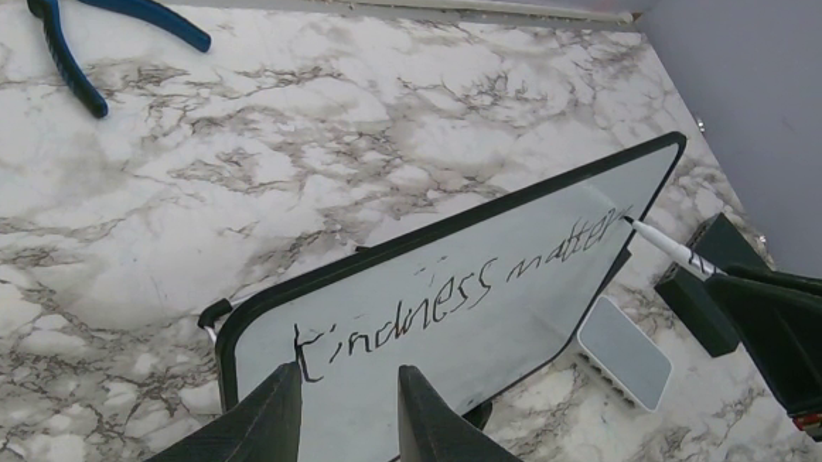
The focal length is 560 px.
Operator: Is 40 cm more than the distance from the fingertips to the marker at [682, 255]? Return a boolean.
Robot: true
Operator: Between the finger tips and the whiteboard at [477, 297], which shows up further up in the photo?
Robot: the whiteboard at [477, 297]
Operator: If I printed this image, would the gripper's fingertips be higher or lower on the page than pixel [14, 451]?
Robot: higher
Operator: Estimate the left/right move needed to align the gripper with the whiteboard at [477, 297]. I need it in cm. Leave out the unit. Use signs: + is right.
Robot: 5.9
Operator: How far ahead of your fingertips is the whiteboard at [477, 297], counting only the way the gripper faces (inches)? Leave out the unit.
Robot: 4.1
